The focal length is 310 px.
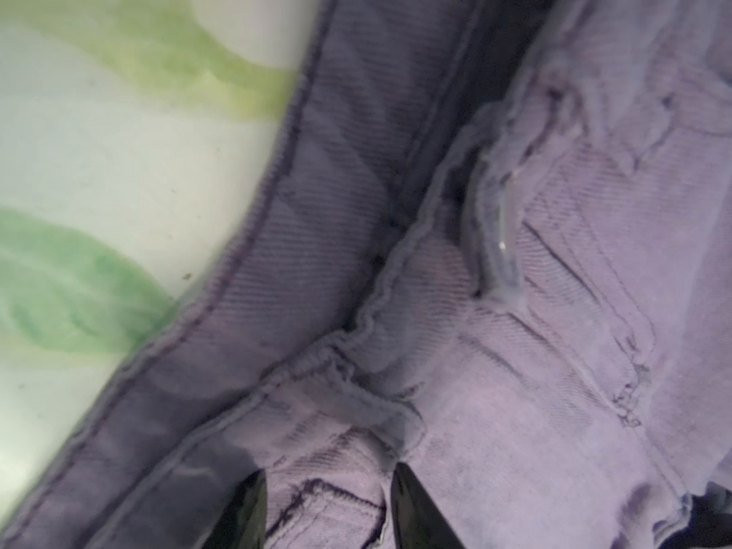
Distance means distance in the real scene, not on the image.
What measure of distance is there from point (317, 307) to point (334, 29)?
0.056 meters

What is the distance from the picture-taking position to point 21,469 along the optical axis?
2.26 inches

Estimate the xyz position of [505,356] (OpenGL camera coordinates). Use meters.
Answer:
(0.047, -0.027, -0.110)

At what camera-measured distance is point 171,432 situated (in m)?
0.070

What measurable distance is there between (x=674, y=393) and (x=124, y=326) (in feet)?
0.772

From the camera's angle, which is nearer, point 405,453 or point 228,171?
point 228,171

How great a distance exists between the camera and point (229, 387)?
0.074m

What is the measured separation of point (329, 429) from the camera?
0.089 meters

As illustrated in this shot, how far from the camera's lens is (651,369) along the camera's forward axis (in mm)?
153

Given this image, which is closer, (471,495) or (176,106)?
(176,106)

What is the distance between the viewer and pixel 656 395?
0.166m

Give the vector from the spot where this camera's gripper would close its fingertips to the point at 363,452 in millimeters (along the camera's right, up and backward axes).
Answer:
(11, 2, -9)

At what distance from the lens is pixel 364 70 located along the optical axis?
0.225 ft

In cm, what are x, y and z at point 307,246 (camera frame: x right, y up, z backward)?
(-1.5, 0.6, -7.3)

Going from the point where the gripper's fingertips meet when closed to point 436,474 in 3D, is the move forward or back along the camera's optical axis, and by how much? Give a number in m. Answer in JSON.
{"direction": "forward", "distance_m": 0.028}

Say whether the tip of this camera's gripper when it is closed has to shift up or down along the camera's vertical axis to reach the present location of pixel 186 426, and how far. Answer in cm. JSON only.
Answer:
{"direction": "up", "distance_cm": 2.1}

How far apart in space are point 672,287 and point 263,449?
0.533 feet

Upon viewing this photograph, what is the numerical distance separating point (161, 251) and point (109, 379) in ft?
0.100

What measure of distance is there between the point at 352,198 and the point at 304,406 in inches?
2.12

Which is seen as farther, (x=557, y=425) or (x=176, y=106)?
(x=557, y=425)

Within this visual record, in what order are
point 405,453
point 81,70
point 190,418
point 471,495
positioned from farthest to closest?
point 471,495
point 405,453
point 190,418
point 81,70

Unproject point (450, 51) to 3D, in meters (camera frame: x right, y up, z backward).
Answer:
(0.018, 0.046, -0.075)

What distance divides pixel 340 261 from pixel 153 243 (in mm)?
42

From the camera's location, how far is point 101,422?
6.2cm

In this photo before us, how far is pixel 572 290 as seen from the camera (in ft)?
0.359

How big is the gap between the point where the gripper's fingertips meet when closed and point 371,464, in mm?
18

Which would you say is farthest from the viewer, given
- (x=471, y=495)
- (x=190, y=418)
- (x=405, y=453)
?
(x=471, y=495)
